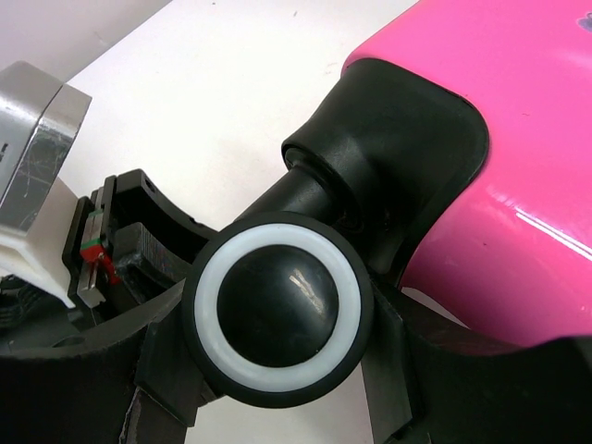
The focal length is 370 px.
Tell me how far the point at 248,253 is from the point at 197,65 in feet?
1.63

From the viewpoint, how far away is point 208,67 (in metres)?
0.51

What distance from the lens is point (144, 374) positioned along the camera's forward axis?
75 mm

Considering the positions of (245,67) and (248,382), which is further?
(245,67)

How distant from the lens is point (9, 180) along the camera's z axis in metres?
0.12

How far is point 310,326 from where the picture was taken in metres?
0.10

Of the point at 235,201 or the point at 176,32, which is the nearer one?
the point at 235,201

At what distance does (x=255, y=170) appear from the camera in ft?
1.33

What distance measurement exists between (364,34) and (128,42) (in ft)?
1.26

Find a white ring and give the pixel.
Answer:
(277, 319)

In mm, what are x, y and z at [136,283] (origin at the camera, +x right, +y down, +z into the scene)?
(-65, 26, 145)

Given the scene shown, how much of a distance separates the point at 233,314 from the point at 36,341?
11.1cm

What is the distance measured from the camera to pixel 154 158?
1.443 ft

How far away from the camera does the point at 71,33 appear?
1.826 feet

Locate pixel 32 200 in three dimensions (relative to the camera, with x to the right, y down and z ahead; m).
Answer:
(-0.093, -0.007, 0.125)

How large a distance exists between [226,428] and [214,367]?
22.8 centimetres

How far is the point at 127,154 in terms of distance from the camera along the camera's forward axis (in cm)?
45.2

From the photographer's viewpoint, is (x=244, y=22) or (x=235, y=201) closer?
(x=235, y=201)
